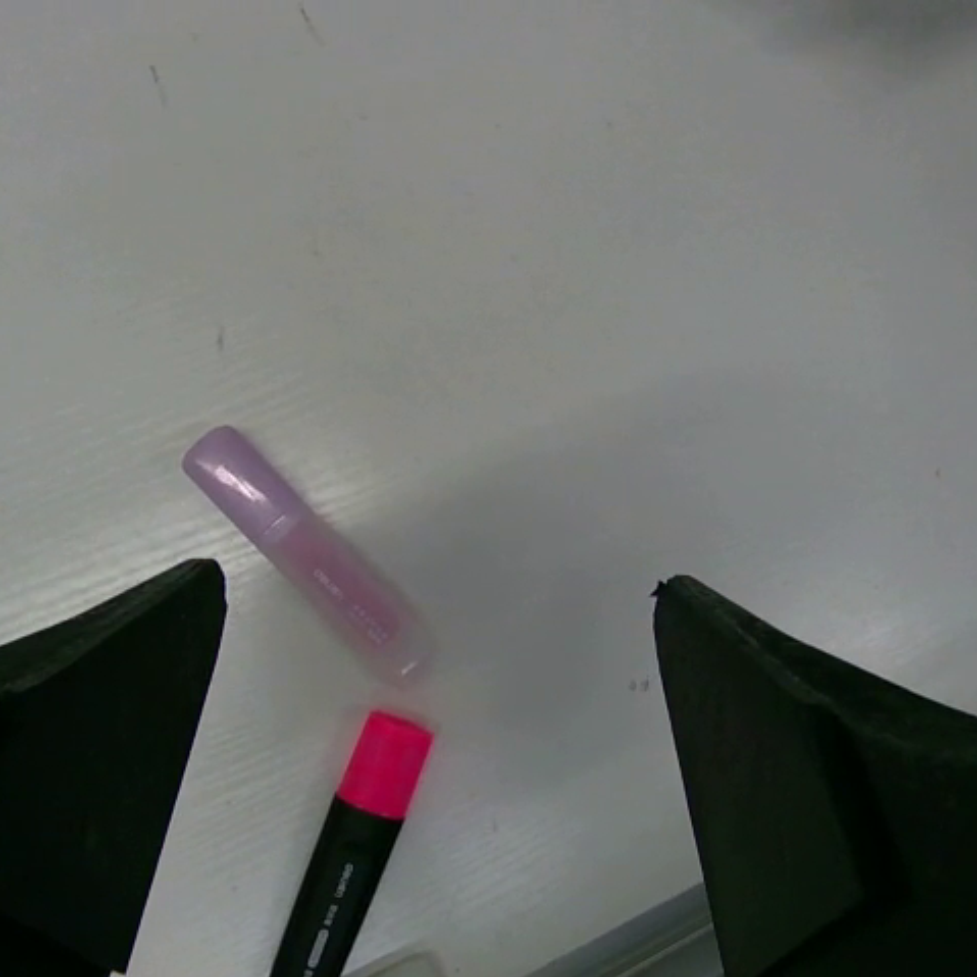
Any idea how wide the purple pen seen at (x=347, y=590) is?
approximately 2.3 centimetres
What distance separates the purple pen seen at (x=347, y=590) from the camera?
approximately 29.2 centimetres
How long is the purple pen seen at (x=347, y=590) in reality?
approximately 11.7 centimetres
